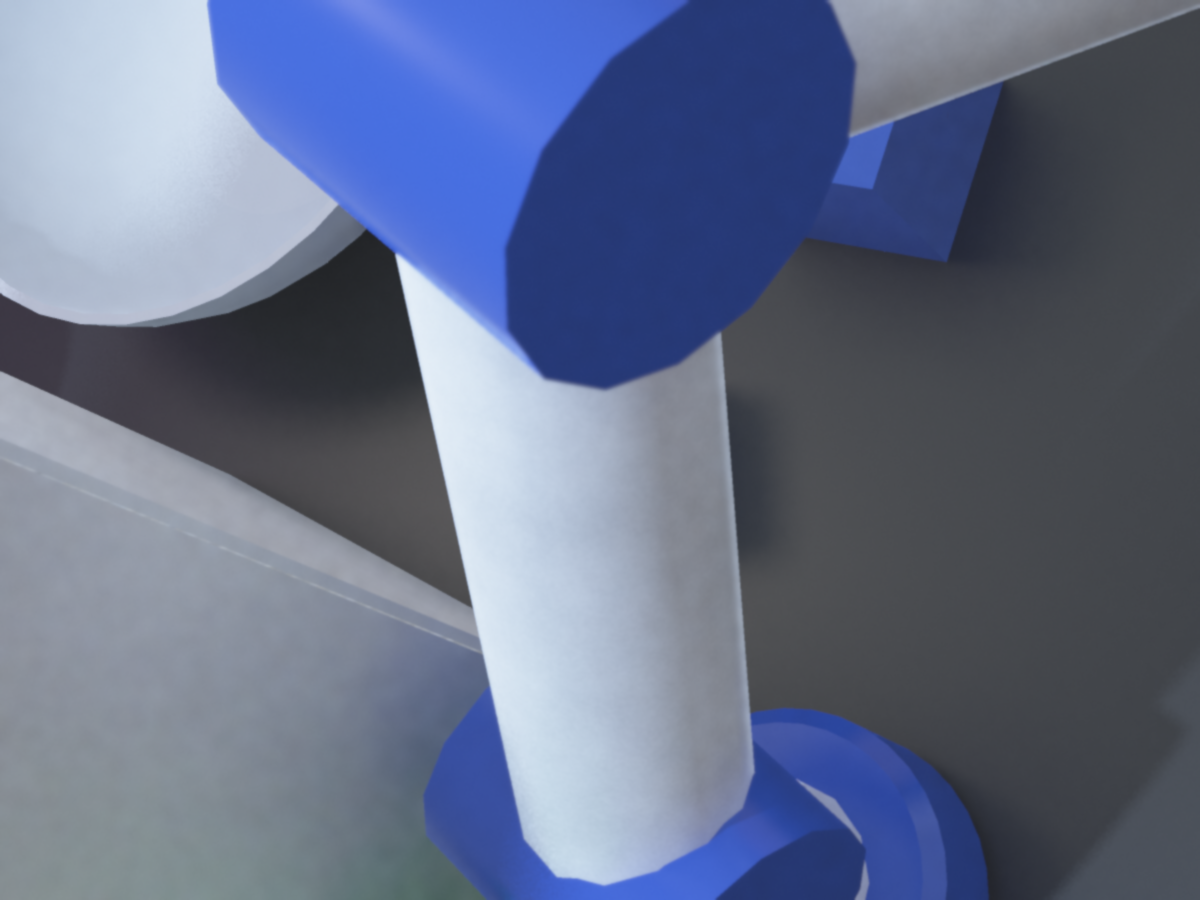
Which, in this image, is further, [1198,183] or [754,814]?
[1198,183]

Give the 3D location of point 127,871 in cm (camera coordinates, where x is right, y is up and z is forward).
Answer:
(-9.0, -8.0, 46.2)

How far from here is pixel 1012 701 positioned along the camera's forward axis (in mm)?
563

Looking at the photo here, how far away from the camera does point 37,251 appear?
697 mm

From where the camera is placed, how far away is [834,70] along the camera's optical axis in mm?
321

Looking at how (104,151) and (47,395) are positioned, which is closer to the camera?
(47,395)

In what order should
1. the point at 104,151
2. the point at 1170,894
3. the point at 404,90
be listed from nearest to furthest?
the point at 404,90 → the point at 1170,894 → the point at 104,151

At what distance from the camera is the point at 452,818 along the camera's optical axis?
0.482 m

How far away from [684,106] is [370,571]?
0.922 ft

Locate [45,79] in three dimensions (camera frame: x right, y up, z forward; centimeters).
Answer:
(-16.6, 11.1, 73.0)

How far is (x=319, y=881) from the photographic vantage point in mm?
512

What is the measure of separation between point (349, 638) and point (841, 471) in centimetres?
16.0

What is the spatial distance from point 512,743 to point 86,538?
84 mm

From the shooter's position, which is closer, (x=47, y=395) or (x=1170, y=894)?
(x=1170, y=894)

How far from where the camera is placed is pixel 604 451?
1.179 feet

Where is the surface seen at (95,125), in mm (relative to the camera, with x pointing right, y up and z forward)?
(-152, 98, 732)

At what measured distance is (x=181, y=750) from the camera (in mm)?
461

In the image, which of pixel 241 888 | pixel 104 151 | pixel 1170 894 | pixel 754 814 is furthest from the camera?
pixel 104 151

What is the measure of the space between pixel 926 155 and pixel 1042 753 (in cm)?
14.4

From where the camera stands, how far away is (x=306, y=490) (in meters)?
0.677

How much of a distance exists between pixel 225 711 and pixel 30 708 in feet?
0.165

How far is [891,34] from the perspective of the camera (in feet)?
1.114
